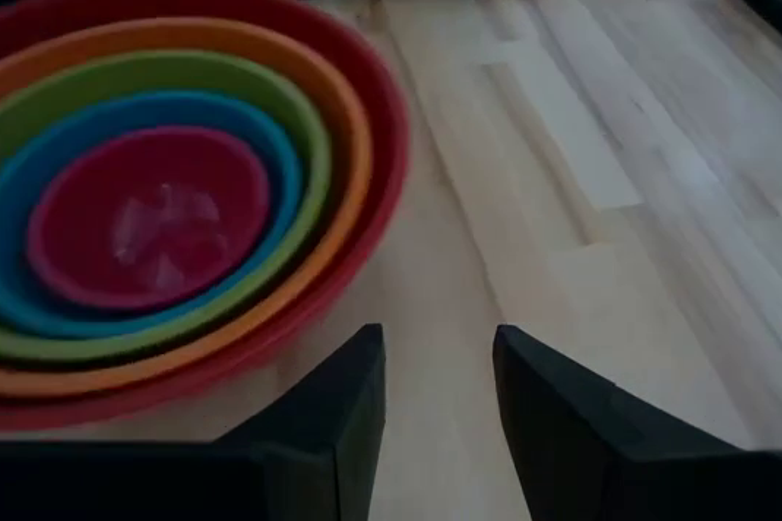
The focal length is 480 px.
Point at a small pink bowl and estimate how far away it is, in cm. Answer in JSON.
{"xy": [148, 218], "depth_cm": 28.0}
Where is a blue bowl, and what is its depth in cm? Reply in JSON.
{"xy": [18, 299], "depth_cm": 20.9}
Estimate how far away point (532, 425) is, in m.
0.081
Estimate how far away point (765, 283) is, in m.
0.314
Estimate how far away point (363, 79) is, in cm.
25.1
